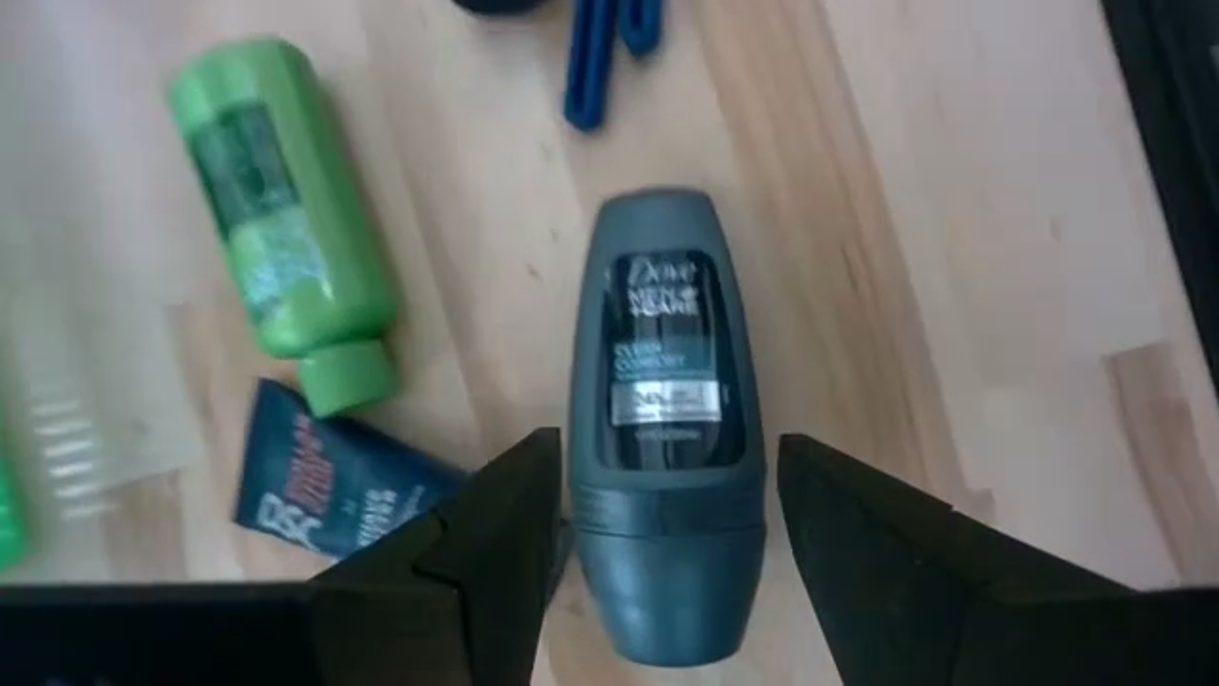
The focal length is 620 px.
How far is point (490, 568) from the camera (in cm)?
6.6
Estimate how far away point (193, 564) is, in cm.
19.1
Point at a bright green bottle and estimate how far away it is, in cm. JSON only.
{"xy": [282, 220], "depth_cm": 15.6}
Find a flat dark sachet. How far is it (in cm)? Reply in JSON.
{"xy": [324, 500], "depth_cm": 17.1}
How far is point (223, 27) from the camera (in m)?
0.184
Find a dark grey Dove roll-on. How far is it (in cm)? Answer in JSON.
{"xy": [658, 401], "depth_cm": 13.6}
